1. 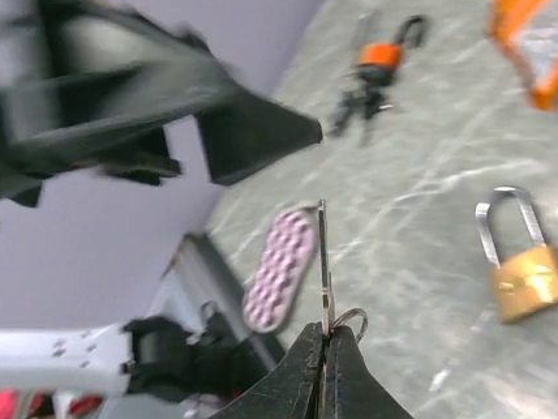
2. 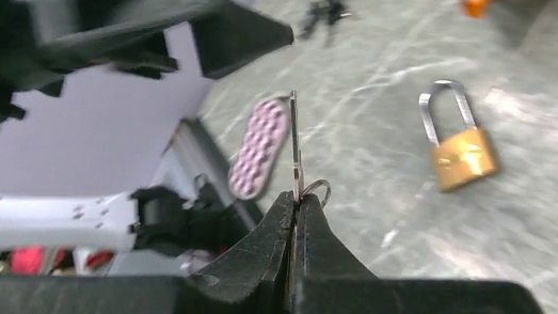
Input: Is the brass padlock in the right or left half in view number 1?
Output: Right
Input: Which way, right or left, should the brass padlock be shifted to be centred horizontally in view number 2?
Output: Left
